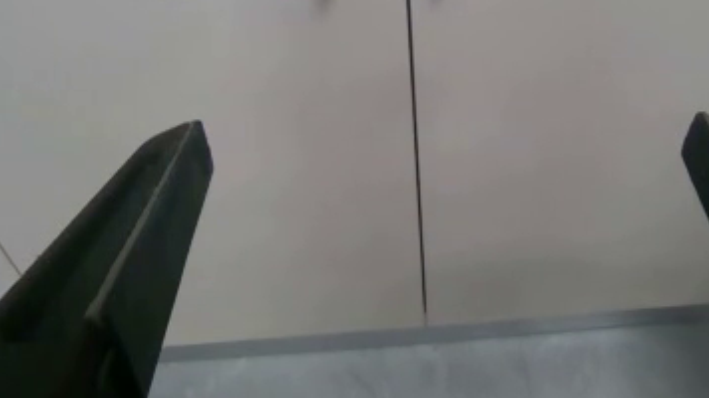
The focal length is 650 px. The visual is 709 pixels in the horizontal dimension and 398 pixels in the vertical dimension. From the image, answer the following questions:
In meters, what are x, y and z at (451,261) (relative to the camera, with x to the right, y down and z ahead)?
(0.098, 0.063, 0.643)

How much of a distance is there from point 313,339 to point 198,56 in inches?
17.07

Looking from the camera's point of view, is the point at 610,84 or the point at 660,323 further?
the point at 660,323

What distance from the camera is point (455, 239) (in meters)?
0.620

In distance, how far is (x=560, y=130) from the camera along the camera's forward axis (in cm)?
53.0

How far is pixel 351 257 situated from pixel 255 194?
0.397ft

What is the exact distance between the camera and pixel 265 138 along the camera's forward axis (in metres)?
0.529

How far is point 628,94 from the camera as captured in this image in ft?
1.656

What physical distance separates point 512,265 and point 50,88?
44.6cm

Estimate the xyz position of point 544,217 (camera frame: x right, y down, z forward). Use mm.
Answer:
(181, 18, 601)

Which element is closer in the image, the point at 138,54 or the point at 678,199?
the point at 138,54

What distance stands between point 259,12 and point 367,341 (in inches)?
18.84

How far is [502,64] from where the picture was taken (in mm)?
484

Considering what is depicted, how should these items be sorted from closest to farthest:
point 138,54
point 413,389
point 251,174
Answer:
point 138,54
point 251,174
point 413,389

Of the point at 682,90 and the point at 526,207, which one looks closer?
the point at 682,90

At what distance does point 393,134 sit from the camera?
20.87 inches

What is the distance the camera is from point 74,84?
0.490m

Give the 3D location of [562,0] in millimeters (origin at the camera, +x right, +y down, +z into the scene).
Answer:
(150, -143, 447)

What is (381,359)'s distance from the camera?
2.638 ft

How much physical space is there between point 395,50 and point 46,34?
24.8 cm

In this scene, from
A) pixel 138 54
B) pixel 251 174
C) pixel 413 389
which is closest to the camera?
pixel 138 54

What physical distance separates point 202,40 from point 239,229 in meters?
0.197

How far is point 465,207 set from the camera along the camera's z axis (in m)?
0.590
